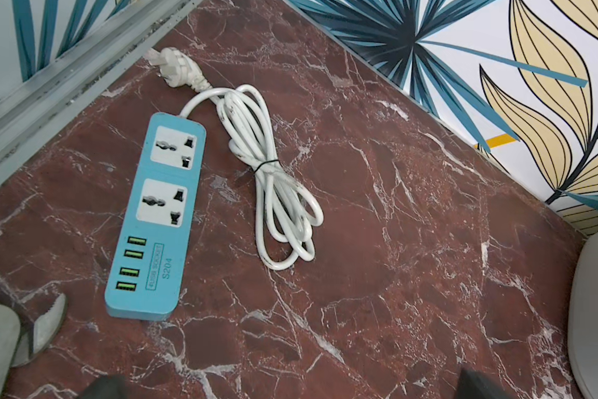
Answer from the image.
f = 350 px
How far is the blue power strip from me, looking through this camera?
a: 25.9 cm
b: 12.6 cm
a
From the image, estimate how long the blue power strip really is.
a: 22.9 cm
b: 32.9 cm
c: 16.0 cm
c
